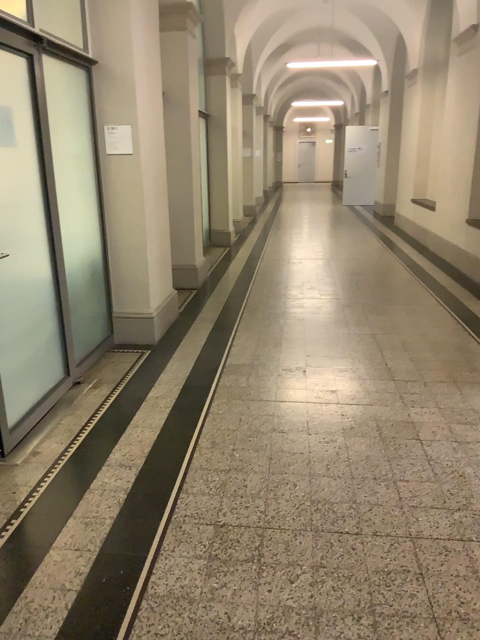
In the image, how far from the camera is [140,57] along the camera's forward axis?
397cm

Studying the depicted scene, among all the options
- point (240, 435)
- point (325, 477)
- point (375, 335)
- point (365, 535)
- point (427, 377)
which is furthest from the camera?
point (375, 335)

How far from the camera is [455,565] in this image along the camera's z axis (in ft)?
6.62

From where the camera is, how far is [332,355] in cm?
412

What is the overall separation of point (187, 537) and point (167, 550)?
102 millimetres

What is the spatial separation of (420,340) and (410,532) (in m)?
2.49

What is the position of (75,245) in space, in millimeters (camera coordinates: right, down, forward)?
(-1170, -485, 3793)

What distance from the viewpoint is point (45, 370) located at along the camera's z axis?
327 cm

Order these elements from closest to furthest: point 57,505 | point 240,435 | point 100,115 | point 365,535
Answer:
point 365,535, point 57,505, point 240,435, point 100,115

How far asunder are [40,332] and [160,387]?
2.88 ft

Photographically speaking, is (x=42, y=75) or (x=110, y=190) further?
(x=110, y=190)

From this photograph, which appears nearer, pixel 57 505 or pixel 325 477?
pixel 57 505

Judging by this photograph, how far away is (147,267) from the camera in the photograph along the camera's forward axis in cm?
438

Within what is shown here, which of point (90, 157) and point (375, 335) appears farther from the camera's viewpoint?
point (375, 335)

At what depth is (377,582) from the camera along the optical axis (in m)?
1.94

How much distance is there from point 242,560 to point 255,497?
40 centimetres

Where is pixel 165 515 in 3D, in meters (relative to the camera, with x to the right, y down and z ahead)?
(-0.32, 0.88, 2.30)

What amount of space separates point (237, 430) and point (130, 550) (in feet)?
3.49

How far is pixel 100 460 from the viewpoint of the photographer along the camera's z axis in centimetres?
274

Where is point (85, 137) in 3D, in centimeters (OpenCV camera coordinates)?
(-116, -132, 399)

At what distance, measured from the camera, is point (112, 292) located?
4.50m

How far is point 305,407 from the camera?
3297 mm

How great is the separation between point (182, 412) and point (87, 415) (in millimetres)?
573
